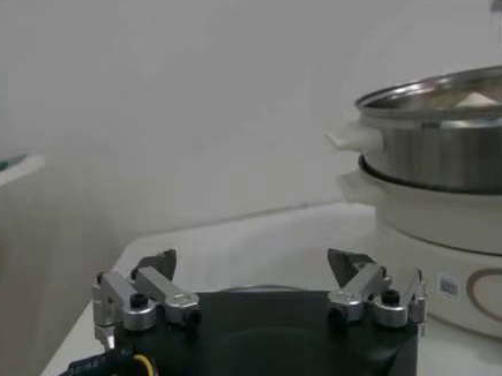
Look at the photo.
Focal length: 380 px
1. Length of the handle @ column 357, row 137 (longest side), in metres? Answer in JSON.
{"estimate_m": 0.059}
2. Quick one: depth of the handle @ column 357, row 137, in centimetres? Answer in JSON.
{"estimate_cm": 38.5}
